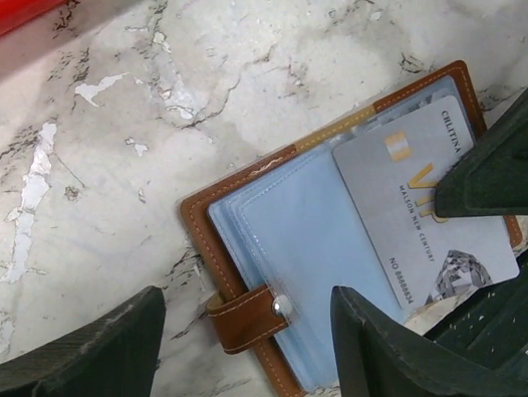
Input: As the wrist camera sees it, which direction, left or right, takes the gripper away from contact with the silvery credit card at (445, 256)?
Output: left
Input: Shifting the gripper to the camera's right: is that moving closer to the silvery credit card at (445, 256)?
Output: yes
